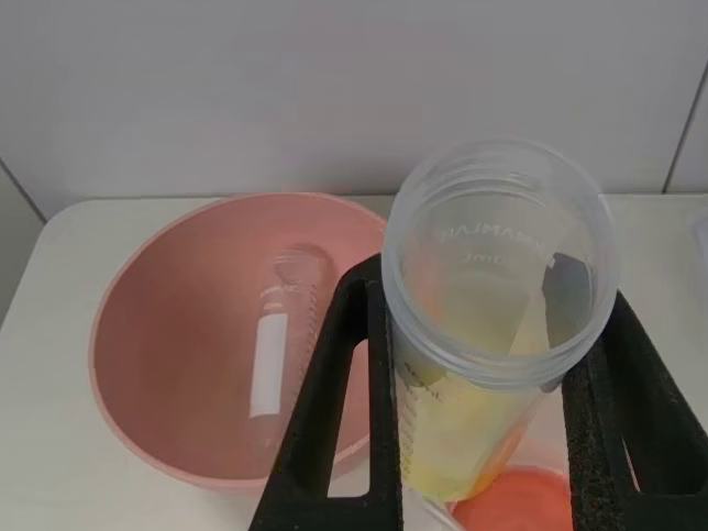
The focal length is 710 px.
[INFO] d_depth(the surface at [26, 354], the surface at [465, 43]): 6 cm
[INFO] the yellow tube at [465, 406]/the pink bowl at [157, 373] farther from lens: the pink bowl
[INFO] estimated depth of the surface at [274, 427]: 31 cm
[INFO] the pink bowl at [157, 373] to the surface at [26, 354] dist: 11 cm
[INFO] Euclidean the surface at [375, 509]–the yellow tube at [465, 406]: 4 cm
